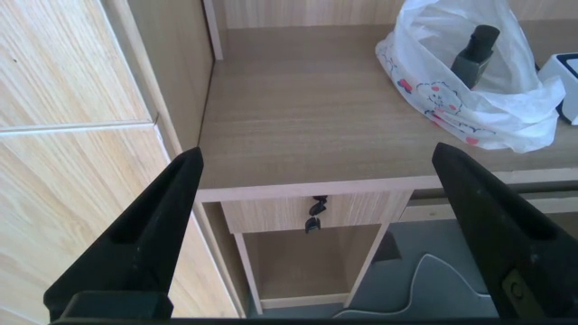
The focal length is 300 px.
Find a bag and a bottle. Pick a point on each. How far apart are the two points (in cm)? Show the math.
Bag: pixel (500, 114), depth ≈ 39.2 cm
Bottle: pixel (472, 59), depth ≈ 42.3 cm
Gap across the image ≈ 8.7 cm
Depth gap = 42.3 - 39.2 = 3.1 cm
Total distance = sqrt(gap across the image^2 + depth gap^2) = sqrt(8.7^2 + 3.1^2) = 9.2 cm
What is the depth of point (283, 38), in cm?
66.9
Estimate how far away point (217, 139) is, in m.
0.459
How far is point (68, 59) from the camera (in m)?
0.255
